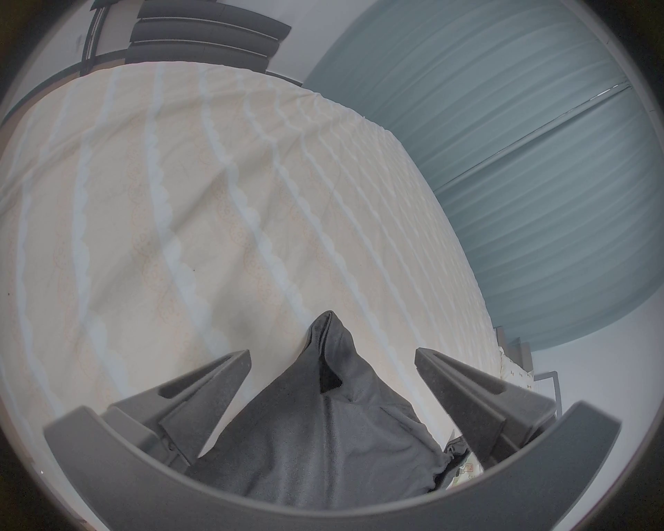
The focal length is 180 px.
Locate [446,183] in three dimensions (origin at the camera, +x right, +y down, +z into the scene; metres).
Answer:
(0.803, -0.574, 1.057)

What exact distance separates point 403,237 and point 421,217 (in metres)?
0.222

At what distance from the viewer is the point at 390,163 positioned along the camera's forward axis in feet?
1.810

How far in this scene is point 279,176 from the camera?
210 millimetres

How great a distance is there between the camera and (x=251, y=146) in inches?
7.66

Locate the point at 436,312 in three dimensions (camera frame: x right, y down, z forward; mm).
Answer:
(232, 104, 356)

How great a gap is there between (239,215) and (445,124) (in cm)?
147.0

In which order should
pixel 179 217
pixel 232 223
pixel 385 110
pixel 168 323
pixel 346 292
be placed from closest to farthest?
pixel 168 323
pixel 179 217
pixel 232 223
pixel 346 292
pixel 385 110

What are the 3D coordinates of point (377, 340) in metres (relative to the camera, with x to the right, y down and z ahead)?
(0.059, 0.095, 0.214)

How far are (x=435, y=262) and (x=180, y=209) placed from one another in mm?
538

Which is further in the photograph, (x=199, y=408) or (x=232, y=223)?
(x=232, y=223)

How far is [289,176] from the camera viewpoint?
0.725 ft

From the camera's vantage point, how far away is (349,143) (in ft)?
1.298

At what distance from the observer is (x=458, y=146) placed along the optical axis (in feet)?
2.995

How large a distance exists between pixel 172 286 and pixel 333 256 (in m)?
0.167

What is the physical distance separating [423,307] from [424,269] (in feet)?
0.331

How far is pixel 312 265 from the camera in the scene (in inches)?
7.63

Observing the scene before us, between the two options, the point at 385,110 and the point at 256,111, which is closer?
the point at 256,111

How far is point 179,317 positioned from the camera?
101 mm

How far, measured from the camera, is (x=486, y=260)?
1067 mm

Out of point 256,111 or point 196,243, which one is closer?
point 196,243

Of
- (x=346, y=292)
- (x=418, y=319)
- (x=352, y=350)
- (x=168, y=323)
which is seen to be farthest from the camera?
(x=418, y=319)

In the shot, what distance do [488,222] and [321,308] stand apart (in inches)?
55.14
